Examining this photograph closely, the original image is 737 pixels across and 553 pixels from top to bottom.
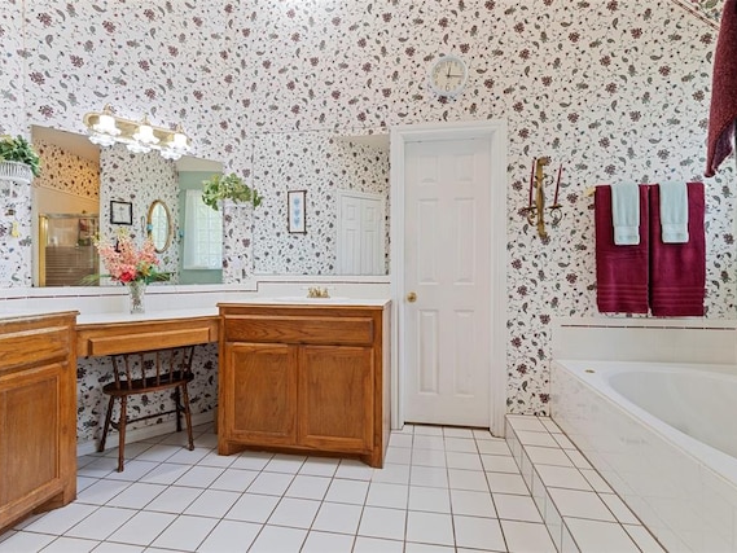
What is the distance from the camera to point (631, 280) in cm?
238

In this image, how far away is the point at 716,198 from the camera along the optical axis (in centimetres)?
240

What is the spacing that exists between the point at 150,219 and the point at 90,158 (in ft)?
1.55

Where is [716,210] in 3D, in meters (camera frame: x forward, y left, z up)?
(2.40, -2.07, 0.39)

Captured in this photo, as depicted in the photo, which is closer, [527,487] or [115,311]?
[527,487]

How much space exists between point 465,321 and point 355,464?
1179 millimetres

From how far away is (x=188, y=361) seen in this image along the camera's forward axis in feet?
8.58

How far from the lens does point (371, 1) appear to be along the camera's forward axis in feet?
8.98

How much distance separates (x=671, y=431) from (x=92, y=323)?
255 centimetres

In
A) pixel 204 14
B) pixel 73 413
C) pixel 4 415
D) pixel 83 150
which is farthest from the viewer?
pixel 204 14

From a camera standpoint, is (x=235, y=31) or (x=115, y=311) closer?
(x=115, y=311)

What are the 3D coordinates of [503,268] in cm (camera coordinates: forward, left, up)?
(262, -89, 5)

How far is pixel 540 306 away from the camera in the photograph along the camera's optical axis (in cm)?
260

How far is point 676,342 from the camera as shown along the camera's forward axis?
2429 millimetres

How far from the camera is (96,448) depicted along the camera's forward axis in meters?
2.35

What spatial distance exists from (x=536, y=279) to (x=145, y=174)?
8.69 ft

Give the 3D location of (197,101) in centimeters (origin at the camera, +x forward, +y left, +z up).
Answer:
(276, 120, 123)

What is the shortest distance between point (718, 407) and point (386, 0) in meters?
3.13

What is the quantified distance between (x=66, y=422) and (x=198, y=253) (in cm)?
128

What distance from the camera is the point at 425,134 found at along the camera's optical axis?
2709 millimetres

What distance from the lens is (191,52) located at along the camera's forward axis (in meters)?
2.71

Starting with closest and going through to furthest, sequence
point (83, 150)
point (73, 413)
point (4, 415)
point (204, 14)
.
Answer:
point (4, 415), point (73, 413), point (83, 150), point (204, 14)

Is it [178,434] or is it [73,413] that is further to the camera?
[178,434]
